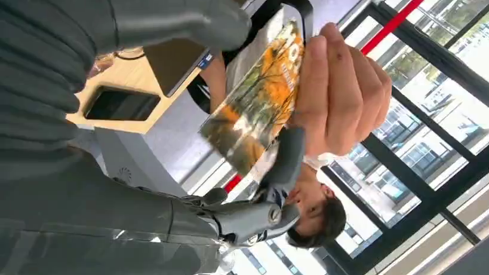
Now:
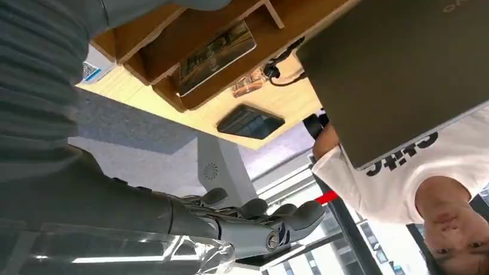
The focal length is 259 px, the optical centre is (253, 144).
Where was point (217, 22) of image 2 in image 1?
out of view
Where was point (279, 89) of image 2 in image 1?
[134, 64]
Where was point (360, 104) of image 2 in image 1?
[169, 47]
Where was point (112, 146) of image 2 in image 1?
out of view
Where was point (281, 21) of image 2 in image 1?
out of view
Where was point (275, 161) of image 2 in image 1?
[201, 153]
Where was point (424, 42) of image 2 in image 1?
out of view
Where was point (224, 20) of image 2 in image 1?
out of view
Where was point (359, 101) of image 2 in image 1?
[168, 45]
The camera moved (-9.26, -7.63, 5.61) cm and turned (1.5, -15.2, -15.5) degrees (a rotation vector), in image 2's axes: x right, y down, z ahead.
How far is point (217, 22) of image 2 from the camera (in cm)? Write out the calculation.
In image 1: out of view, so can't triangulate
Estimated depth ≈ 17.2 cm
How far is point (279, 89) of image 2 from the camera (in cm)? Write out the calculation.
In image 1: (134, 64)
Lens distortion: small
With the camera's turn undone = (134, 64) rotated by (-1.5, 15.2, 15.5) degrees = (232, 59)
Shift in x = 232 - 279 = -47 px
Pixels from centre = 232 - 253 = -21 px
Depth = (focal length × move right - pixels from centre × move ahead) / shift = (259 × (-9.26) - (-21) × 5.61) / (-47) = (-2398.34 - (-117.81)) / (-47) = -2280.53 / (-47) = 48.5 cm
